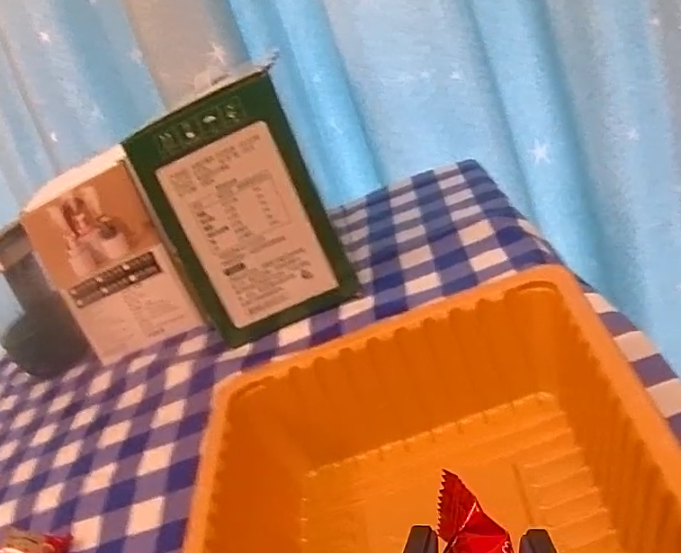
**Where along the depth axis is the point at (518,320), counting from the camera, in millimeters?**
363 millimeters

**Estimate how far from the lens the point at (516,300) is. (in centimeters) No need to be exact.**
36 centimeters

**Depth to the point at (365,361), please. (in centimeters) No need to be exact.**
38 centimeters

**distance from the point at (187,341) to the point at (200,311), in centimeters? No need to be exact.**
3 centimeters

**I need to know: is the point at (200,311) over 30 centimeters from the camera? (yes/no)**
Yes

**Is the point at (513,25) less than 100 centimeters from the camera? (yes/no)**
Yes

